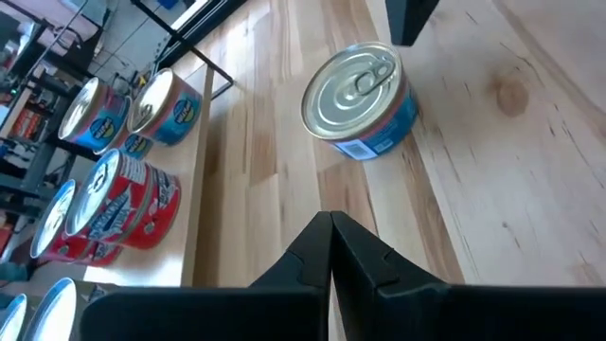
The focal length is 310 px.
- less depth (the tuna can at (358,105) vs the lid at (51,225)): tuna can
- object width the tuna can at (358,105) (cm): 8.0
